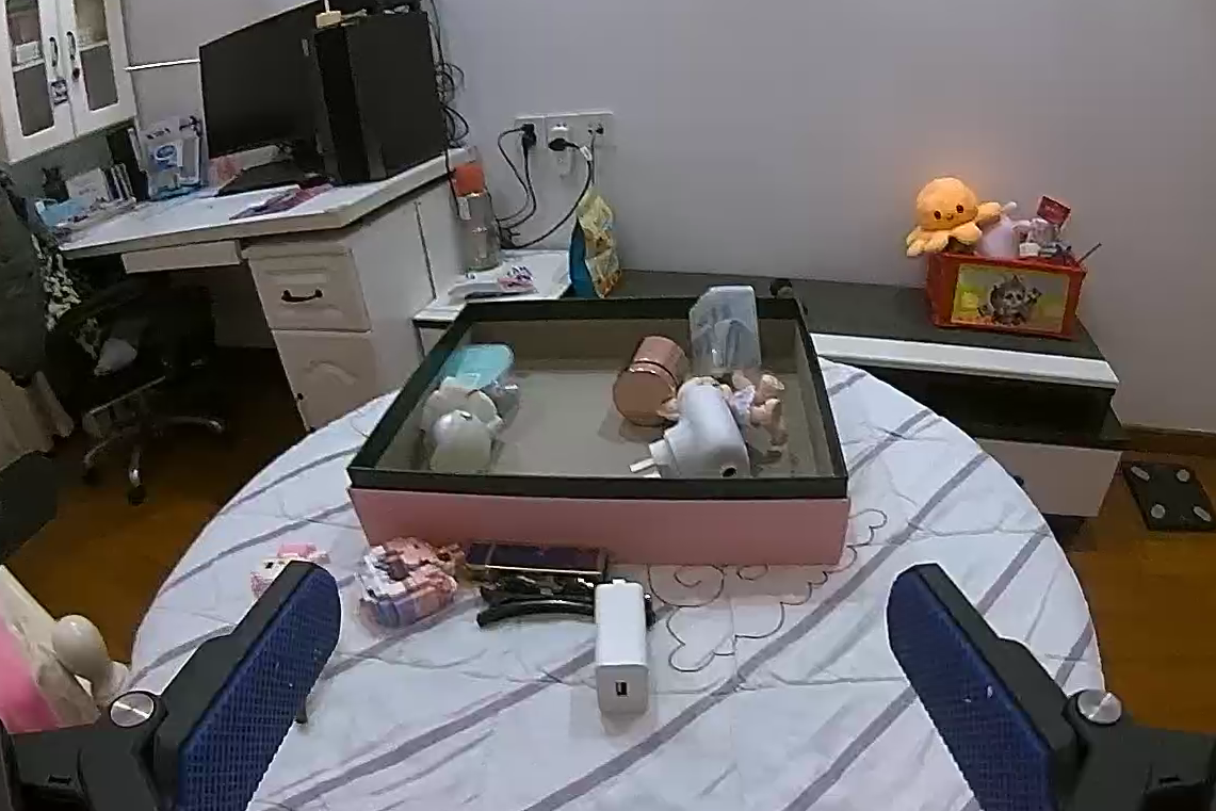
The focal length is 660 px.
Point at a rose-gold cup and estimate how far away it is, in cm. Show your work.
Location: (651, 379)
Opposite edges: (631, 427), (667, 337)
Size in pixels = √((667 − 631)² + (427 − 337)²) = 97 px
Real size ≈ 7.3 cm
Distance = focal length × real size ÷ size in pixels = 660 × 7.3 ÷ 97 = 49.7 cm
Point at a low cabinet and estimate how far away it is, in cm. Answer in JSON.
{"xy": [963, 347], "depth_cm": 115.4}
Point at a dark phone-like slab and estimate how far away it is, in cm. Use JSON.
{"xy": [534, 557], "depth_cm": 35.6}
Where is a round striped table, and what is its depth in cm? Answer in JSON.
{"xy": [729, 720], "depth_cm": 26.6}
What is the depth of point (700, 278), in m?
1.531
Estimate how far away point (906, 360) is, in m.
1.135
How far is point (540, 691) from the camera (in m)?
0.291
